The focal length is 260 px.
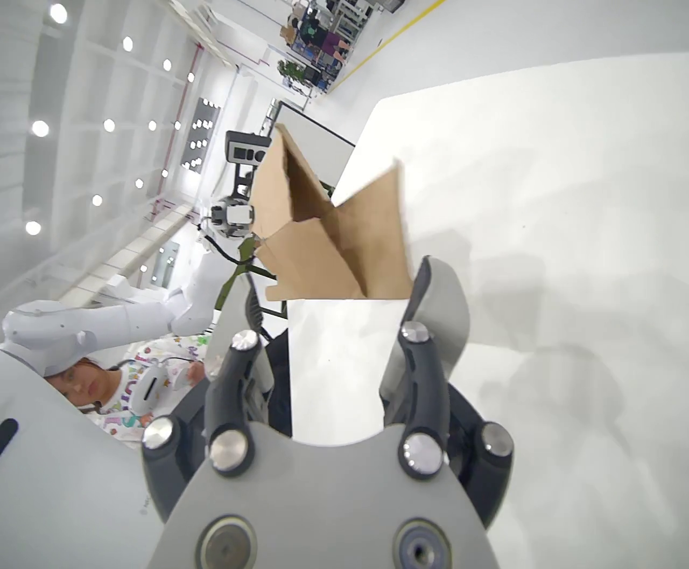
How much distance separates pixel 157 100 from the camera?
15.157 feet

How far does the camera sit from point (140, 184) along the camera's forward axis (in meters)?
5.15

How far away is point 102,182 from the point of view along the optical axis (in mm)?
4230

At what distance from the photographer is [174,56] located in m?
4.47

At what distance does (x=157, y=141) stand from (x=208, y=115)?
3.873 ft

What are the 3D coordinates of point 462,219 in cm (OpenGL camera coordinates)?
(11.9, 4.6, -25.1)

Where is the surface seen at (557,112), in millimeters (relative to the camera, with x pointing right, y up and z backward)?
(169, 119, -188)

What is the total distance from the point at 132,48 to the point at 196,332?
17.853 ft

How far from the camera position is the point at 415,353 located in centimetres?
7.7

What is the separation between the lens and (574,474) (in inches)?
4.51

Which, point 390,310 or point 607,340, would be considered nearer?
point 607,340

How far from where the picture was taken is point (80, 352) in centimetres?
48.4

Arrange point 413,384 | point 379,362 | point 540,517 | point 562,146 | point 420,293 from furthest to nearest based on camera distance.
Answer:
point 379,362
point 562,146
point 540,517
point 420,293
point 413,384

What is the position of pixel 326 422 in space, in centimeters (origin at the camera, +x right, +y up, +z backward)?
(-2.2, -22.8, -36.1)

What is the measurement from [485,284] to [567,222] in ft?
0.23

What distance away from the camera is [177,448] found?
0.06m

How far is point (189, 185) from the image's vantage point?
5712 mm

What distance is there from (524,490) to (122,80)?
5.94 meters

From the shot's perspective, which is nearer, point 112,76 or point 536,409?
point 536,409

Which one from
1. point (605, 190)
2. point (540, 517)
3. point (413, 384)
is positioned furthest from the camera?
point (605, 190)

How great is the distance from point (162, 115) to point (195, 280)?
620.0cm

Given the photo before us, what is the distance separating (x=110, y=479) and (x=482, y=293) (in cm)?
58.0

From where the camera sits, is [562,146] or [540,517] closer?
[540,517]
